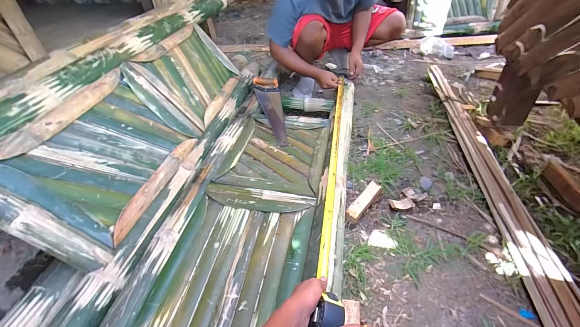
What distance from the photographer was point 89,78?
32.84 inches

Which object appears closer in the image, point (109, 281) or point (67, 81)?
point (109, 281)

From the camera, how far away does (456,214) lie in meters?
0.91

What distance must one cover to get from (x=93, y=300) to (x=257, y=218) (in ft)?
1.41

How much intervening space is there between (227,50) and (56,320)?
1.89 meters

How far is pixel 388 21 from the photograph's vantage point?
140.2 centimetres

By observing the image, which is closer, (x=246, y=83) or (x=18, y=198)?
(x=18, y=198)

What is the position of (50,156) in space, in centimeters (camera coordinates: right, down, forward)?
(-60.5, -1.8, 69.7)

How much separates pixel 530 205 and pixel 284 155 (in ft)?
2.78

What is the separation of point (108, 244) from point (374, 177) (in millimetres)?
866

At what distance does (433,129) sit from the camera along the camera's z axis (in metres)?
1.25

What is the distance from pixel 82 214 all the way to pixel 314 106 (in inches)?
37.68

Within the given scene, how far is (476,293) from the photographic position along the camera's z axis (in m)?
0.71

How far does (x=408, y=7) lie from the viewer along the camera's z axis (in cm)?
206.6

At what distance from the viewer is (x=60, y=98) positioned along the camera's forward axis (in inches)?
29.62

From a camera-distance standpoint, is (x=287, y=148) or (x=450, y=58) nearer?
(x=287, y=148)

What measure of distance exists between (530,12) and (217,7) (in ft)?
4.74

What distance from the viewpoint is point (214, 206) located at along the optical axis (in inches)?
32.99

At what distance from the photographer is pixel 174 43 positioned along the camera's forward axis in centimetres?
118.0

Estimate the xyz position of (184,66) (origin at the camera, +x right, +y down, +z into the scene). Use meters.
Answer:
(-0.457, -0.417, 1.189)

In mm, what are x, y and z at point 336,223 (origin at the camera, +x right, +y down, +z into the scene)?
(128, 166, 763)

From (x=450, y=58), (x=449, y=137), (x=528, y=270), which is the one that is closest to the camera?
(x=528, y=270)

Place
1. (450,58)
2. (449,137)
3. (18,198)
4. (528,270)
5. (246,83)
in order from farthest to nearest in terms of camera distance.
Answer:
(450,58), (246,83), (449,137), (528,270), (18,198)
